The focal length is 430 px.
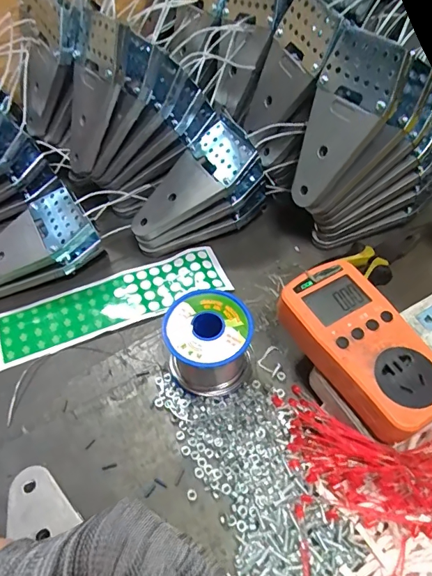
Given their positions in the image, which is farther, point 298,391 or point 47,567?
point 298,391

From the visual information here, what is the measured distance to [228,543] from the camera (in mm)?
284

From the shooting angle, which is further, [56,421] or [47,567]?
[56,421]

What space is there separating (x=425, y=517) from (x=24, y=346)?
1.094ft

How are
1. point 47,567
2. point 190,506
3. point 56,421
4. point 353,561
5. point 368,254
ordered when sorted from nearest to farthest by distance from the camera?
1. point 47,567
2. point 353,561
3. point 190,506
4. point 56,421
5. point 368,254

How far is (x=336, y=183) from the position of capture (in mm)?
369

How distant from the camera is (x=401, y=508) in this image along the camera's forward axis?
27.7cm

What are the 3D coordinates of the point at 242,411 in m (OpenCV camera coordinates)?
(0.020, 0.096, 0.330)

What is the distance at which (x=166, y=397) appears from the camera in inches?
13.49

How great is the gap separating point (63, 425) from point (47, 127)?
30.9 centimetres

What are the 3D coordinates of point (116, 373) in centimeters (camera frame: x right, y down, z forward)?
(-8.4, 7.3, 36.2)

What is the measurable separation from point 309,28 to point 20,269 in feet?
1.087

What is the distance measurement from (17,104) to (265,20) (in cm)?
27.9

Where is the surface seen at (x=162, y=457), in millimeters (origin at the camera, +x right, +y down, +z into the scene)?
(-40, 127, 318)

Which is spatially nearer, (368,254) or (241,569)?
(241,569)

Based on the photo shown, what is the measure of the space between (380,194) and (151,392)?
27.9 centimetres

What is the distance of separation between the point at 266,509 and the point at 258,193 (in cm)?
29.2

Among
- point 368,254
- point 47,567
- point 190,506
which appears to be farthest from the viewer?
point 368,254

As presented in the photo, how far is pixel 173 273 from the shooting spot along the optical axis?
0.424 meters

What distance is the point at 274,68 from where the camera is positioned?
0.402 meters

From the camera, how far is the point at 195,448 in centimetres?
31.7

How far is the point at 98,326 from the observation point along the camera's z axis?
391 mm

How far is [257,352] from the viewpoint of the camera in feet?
1.208
